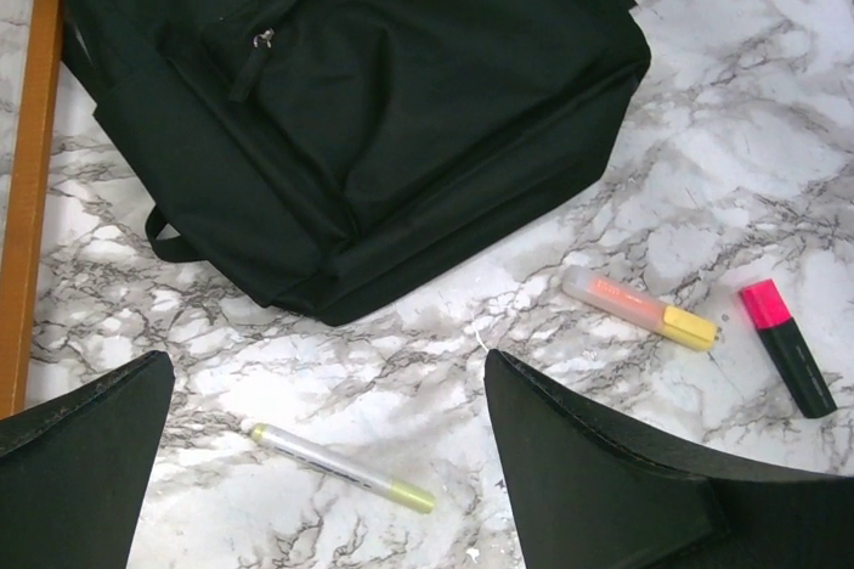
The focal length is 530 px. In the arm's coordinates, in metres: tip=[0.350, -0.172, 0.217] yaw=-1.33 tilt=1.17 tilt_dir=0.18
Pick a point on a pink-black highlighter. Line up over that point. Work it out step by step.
Pink-black highlighter: pixel (789, 344)
Going straight down, the gripper lands at: (294, 415)
Offset right in the picture ≈ 0.365 m
Offset up in the picture ≈ 0.051 m
Picture right, in the arm's axes = (cos(yaw), sin(yaw)) = (cos(-1.33), sin(-1.33)) = (0.238, -0.971)
Picture up, in the arm's axes = (-sin(yaw), cos(yaw)) = (0.971, 0.238)
Move = offset right × picture right + offset up × picture up = 0.365 × (0.238, -0.971) + 0.051 × (0.971, 0.238) = (0.136, -0.342) m
Target = tip + move = (0.350, -0.172) + (0.136, -0.342) = (0.486, -0.514) m
Length of the move = √(0.136² + (-0.342)²) = 0.368 m
Already lined up (within 0.02 m)? 0.368 ≥ 0.02, so no
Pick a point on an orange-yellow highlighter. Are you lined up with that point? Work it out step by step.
Orange-yellow highlighter: pixel (640, 310)
Going straight down, the gripper lands at: (294, 415)
Offset right in the picture ≈ 0.248 m
Offset up in the picture ≈ 0.074 m
Picture right, in the arm's axes = (cos(yaw), sin(yaw)) = (cos(-1.33), sin(-1.33)) = (0.238, -0.971)
Picture up, in the arm's axes = (-sin(yaw), cos(yaw)) = (0.971, 0.238)
Move = offset right × picture right + offset up × picture up = 0.248 × (0.238, -0.971) + 0.074 × (0.971, 0.238) = (0.131, -0.223) m
Target = tip + move = (0.350, -0.172) + (0.131, -0.223) = (0.481, -0.395) m
Length of the move = √(0.131² + (-0.223)²) = 0.259 m
Lined up (within 0.02 m)? 0.259 ≥ 0.02, so no
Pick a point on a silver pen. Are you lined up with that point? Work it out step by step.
Silver pen: pixel (343, 466)
Going straight down, the gripper lands at: (294, 415)
Offset right in the picture ≈ 0.030 m
Offset up in the picture ≈ -0.032 m
Picture right, in the arm's axes = (cos(yaw), sin(yaw)) = (cos(-1.33), sin(-1.33)) = (0.238, -0.971)
Picture up, in the arm's axes = (-sin(yaw), cos(yaw)) = (0.971, 0.238)
Move = offset right × picture right + offset up × picture up = 0.030 × (0.238, -0.971) + (-0.032) × (0.971, 0.238) = (-0.024, -0.037) m
Target = tip + move = (0.350, -0.172) + (-0.024, -0.037) = (0.326, -0.209) m
Length of the move = √((-0.024)² + (-0.037)²) = 0.044 m
Lined up (within 0.02 m)? 0.044 ≥ 0.02, so no
